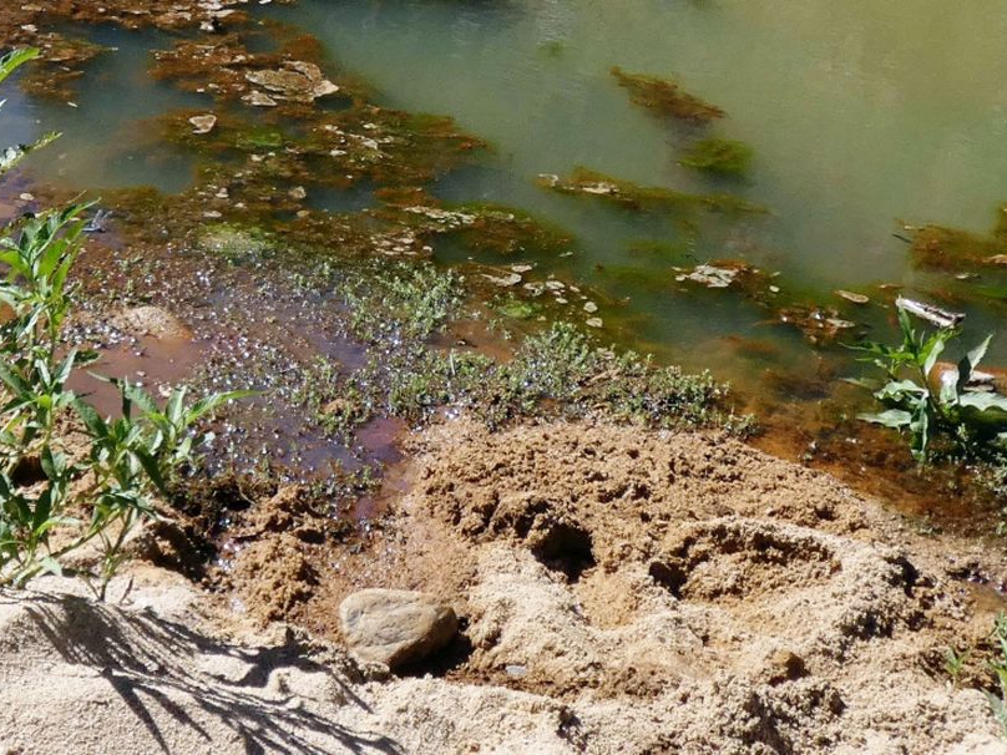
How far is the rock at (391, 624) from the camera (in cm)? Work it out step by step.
Endpoints: (339, 628), (458, 628)
True size ≈ 30.4 cm
Apparent size = 458 − 339 = 119 px
Focal length ≈ 1210 px
Distance from the camera = focal length × true size / apparent size = 1210 × 30.4 / 119 = 309.1 cm
